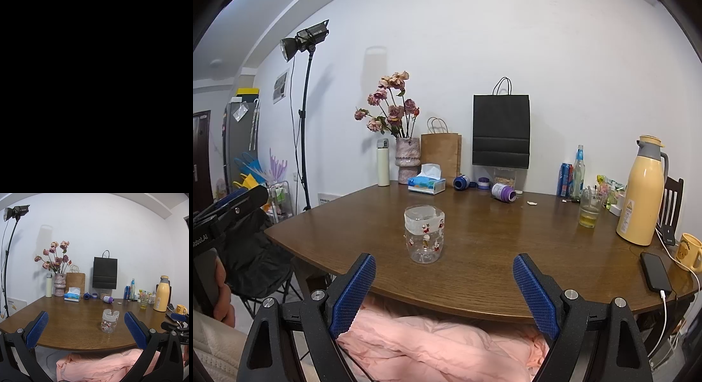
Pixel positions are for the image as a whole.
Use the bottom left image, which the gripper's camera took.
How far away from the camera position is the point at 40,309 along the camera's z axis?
18.13 inches

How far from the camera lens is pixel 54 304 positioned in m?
0.591

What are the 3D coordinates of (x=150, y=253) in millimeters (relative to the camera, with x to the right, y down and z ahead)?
(845, -495, 1062)

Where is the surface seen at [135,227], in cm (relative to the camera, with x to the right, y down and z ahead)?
(60.5, -84.5, 98.6)

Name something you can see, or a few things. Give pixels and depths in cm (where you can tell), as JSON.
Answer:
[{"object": "clear plastic cup", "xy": [109, 321]}, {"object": "flower vase", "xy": [60, 287], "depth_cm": 84.2}, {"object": "brown table", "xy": [72, 324], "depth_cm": 37.4}, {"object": "toppled purple jar", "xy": [108, 299], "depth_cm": 78.4}]

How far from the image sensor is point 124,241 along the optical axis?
987mm

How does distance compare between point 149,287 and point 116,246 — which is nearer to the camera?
point 116,246

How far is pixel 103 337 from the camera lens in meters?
0.300

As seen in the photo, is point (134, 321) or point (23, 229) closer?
point (134, 321)

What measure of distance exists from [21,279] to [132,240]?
1.538 meters

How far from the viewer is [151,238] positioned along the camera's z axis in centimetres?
104.2

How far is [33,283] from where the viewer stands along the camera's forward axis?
2.939ft

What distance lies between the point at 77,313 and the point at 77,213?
3.893 ft

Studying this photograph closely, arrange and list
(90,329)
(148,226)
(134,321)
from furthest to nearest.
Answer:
(148,226), (90,329), (134,321)

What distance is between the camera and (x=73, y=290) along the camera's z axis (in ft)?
2.645

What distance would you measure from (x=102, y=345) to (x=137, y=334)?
0.749 feet

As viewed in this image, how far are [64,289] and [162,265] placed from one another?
4.907 feet

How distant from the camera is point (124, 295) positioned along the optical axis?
1.066m
